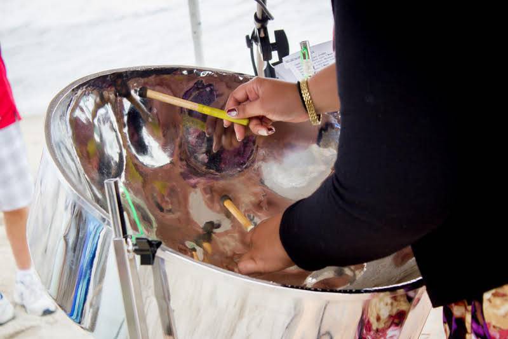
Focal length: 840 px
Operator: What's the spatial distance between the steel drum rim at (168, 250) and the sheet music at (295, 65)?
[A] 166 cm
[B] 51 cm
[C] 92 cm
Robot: C
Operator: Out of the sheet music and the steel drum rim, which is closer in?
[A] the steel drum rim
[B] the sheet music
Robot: A
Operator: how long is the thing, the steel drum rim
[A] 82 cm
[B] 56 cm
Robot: B
